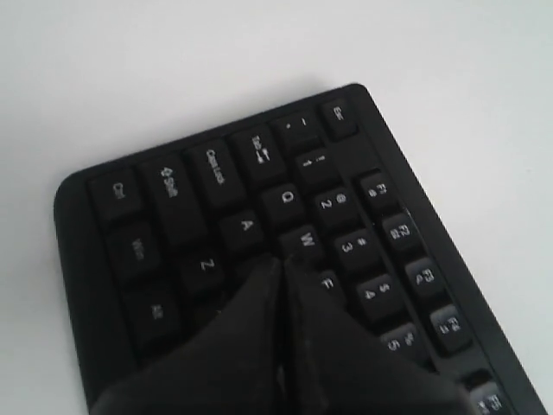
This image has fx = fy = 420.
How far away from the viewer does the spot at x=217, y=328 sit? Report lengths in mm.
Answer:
It's about 78 millimeters away.
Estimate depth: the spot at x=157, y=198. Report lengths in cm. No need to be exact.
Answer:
16 centimeters, roughly.
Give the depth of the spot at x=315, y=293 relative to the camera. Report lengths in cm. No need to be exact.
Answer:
Depth: 9 centimeters.
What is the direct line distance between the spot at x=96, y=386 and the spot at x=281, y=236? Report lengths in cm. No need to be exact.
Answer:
About 8 centimeters.
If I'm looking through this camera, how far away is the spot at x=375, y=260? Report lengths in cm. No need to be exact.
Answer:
Looks like 16 centimeters.
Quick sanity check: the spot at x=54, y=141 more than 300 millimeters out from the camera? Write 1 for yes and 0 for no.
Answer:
0
